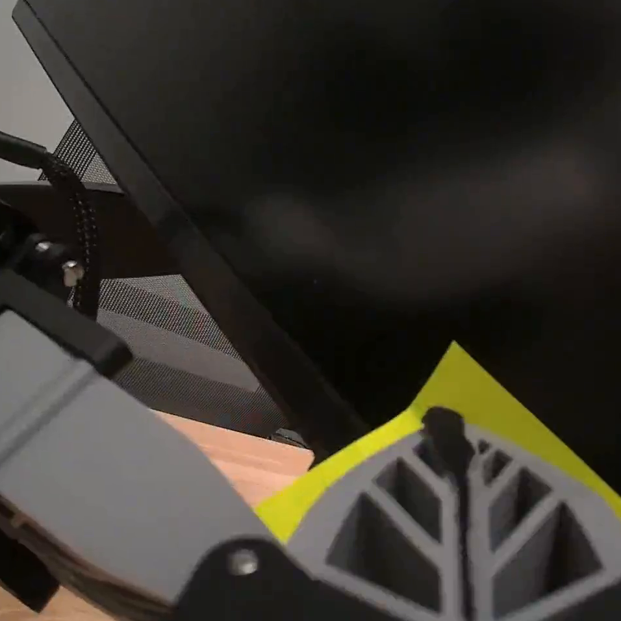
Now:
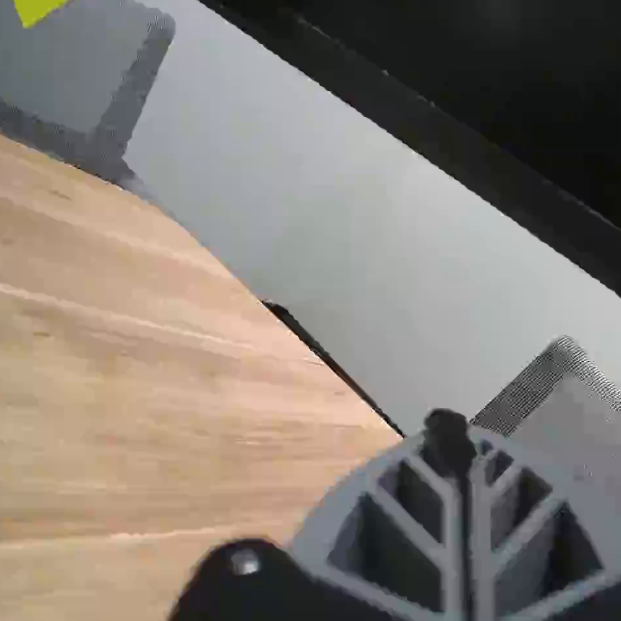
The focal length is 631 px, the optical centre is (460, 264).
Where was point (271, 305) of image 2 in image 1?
hidden
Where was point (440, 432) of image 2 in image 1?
on the gripper
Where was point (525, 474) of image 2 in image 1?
on the gripper
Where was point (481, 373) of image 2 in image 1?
out of view
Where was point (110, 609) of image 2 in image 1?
out of view
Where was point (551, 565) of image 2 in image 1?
on the gripper
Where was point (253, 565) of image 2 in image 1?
on the gripper
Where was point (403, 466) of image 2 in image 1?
on the gripper
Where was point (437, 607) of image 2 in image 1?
on the gripper
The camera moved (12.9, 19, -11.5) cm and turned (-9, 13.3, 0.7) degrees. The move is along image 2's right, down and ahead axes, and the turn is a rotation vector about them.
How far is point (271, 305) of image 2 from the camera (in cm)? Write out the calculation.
In image 1: hidden, so can't triangulate
Depth: about 293.6 cm
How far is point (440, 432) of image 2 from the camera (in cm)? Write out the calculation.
In image 1: it moves with the camera, so can't triangulate
Depth: about 10.9 cm
